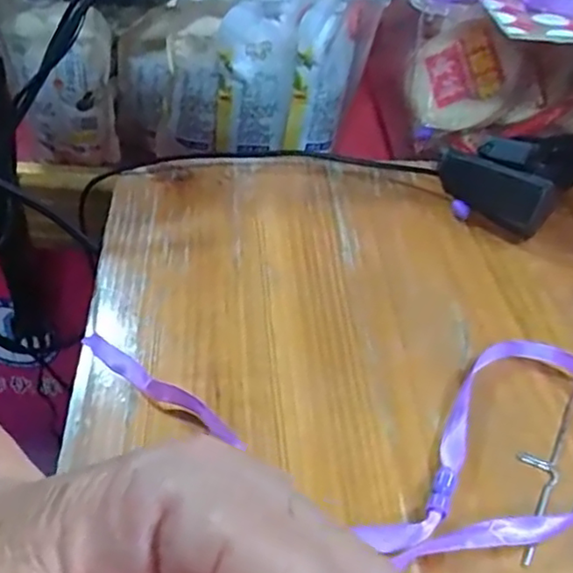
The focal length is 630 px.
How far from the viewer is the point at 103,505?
4.11 inches

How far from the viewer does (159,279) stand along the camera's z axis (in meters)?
0.35

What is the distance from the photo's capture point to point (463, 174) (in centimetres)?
42.3

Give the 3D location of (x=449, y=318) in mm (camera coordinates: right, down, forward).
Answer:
(85, 17, 340)

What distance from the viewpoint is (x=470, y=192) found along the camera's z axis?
0.42 m

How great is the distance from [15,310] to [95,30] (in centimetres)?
25.2

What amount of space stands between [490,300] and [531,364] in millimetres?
47

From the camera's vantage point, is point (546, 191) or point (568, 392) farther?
point (546, 191)

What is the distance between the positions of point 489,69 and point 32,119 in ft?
1.13

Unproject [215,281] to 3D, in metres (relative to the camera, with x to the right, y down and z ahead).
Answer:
(-0.040, -0.002, 0.352)

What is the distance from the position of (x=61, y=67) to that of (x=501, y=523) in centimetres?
41.2

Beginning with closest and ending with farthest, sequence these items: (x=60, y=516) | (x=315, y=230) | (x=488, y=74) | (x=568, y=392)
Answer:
(x=60, y=516), (x=568, y=392), (x=315, y=230), (x=488, y=74)

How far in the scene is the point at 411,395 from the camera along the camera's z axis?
29.6 cm

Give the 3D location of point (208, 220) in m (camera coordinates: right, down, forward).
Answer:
(-0.048, -0.041, 0.394)

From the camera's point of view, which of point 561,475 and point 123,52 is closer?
point 561,475

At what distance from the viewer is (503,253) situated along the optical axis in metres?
0.39

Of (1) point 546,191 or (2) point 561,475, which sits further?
(1) point 546,191

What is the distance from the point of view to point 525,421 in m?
0.29

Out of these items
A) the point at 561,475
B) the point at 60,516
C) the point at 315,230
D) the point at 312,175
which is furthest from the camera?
the point at 312,175

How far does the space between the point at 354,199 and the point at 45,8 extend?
24.6 cm

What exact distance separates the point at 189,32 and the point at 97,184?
0.412ft

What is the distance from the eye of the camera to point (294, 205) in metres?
0.40

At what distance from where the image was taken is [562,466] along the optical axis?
271 millimetres
